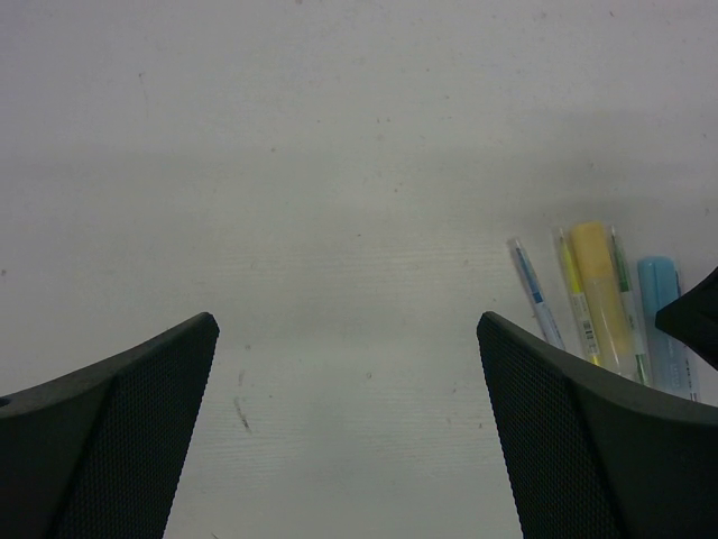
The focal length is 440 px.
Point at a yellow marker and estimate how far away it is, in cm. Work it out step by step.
Position in the image: (589, 241)
Opposite edges: (589, 306), (619, 298)
Size in pixels = sqrt((619 - 589)^2 + (306 - 298)^2) = 31 px
True size: about 2.3 cm
Depth = focal length * true size / size in pixels = 440 * 2.3 / 31 = 32.6 cm
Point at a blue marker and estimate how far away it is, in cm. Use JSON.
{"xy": [546, 325], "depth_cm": 33.2}
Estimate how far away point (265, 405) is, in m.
0.320
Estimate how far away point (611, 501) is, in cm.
7.1
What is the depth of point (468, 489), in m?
0.319
